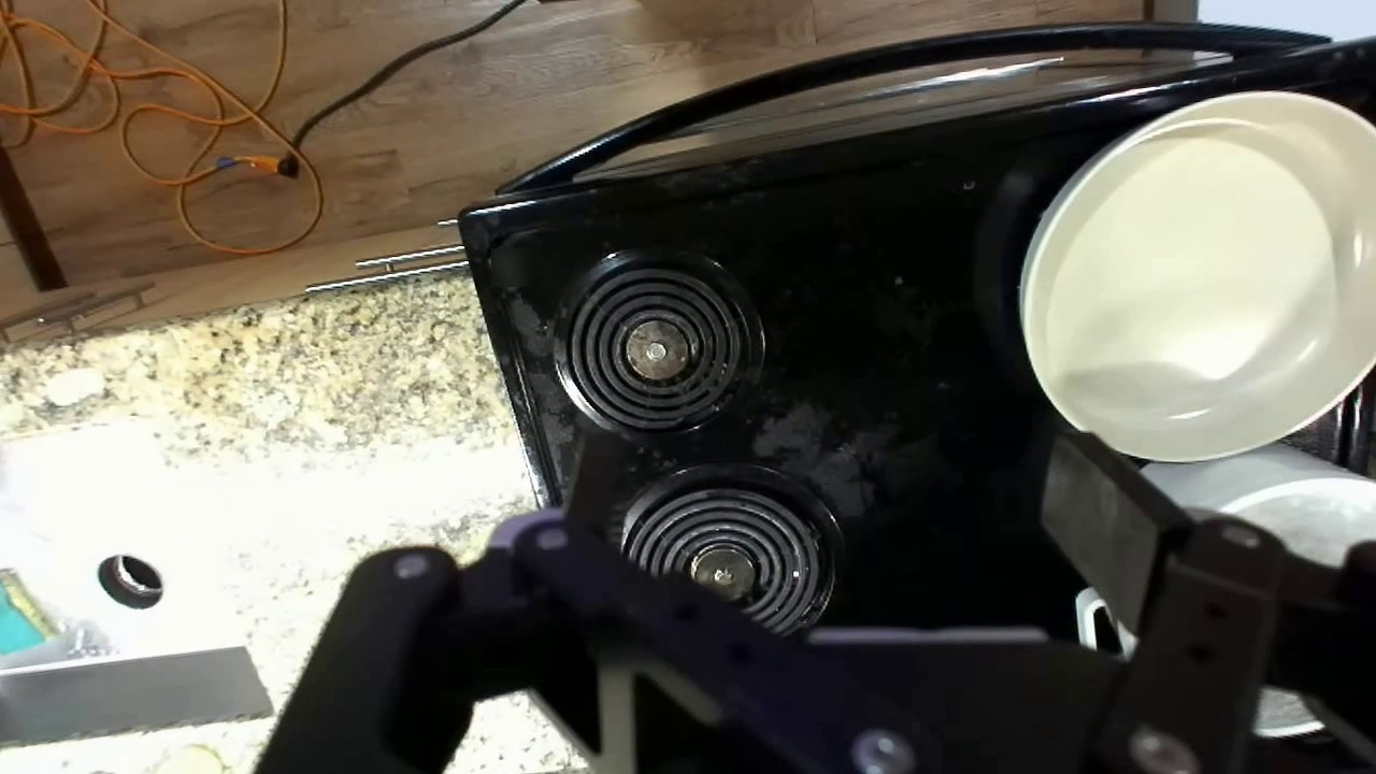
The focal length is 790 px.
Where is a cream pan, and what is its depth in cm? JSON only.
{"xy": [1192, 268], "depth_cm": 62.1}
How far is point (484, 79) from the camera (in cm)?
133.2
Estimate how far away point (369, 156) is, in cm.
140.1
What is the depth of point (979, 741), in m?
0.082
